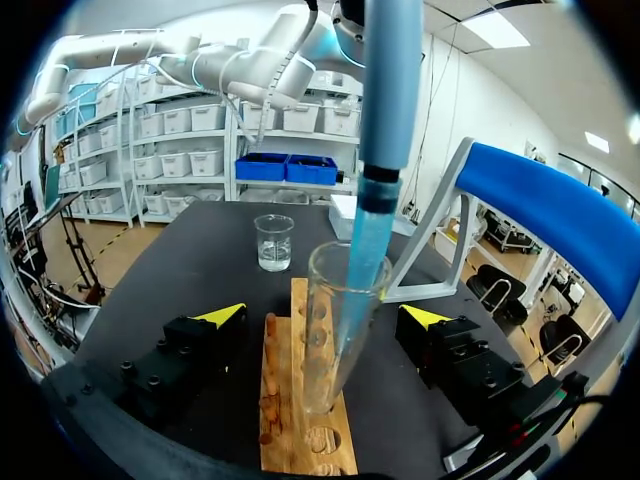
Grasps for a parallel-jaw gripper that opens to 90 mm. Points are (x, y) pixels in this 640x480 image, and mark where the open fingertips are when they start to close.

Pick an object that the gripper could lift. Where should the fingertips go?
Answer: [[249, 237], [299, 238]]

